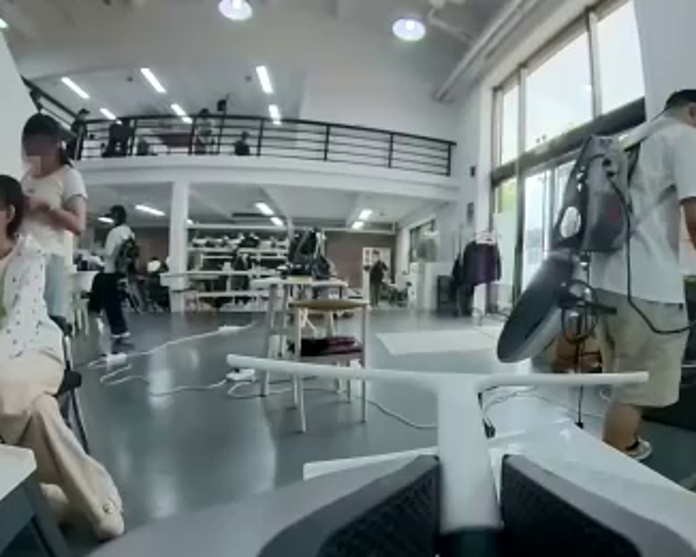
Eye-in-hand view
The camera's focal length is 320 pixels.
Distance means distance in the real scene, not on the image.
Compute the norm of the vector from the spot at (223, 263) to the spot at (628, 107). 6.64 metres
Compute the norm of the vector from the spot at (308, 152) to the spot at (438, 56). 3.29 metres
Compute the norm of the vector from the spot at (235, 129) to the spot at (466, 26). 4.42 metres
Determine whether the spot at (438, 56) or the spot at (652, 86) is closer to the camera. The spot at (652, 86) is in front.
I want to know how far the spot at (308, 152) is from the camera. Close to 6.05 metres.
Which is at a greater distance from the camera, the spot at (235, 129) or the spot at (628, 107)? The spot at (235, 129) is further away.
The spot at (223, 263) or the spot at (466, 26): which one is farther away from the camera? The spot at (223, 263) is further.
